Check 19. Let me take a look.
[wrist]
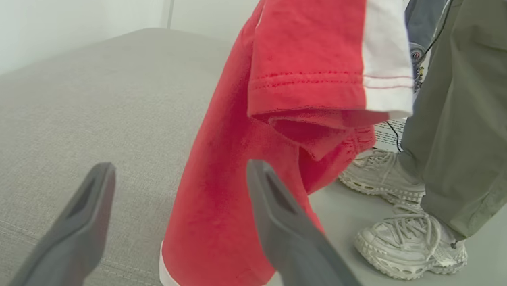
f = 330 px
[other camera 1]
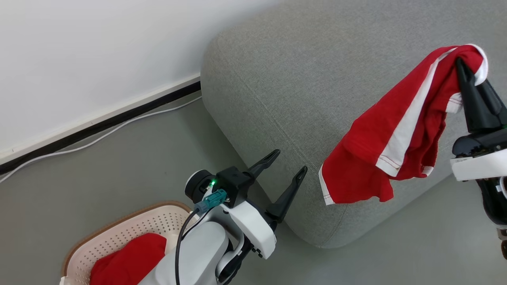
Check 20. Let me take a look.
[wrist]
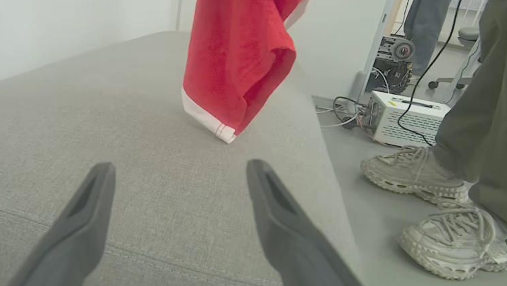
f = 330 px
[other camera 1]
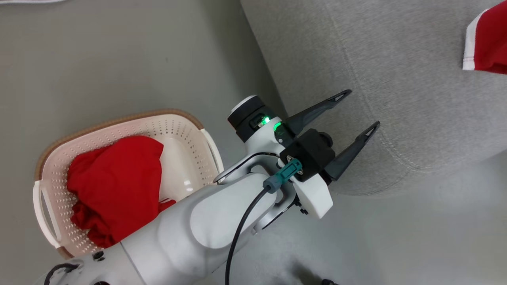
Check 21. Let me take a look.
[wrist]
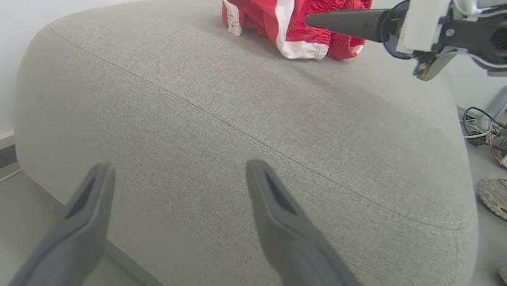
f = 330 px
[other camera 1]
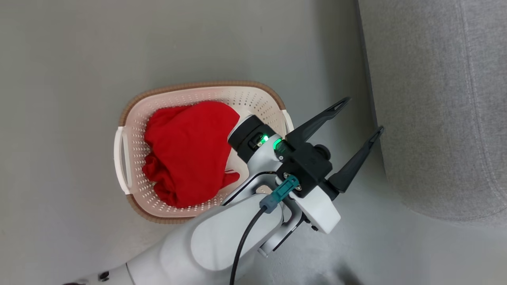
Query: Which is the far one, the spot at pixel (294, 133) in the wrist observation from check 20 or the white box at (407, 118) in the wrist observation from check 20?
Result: The white box at (407, 118) in the wrist observation from check 20.
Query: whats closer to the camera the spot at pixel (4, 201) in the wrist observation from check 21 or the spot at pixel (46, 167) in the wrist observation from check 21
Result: The spot at pixel (46, 167) in the wrist observation from check 21.
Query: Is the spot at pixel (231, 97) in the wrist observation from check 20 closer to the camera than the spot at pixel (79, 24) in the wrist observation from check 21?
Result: Yes.
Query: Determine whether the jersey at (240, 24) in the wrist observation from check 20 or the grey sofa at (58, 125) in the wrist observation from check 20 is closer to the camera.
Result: The jersey.
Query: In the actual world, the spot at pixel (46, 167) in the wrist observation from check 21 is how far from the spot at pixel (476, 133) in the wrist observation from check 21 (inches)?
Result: Approx. 58 inches.
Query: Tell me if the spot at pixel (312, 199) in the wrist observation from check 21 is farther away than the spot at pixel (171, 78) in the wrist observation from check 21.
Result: No.
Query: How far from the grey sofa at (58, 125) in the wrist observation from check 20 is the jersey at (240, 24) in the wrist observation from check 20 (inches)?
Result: Approx. 9 inches.
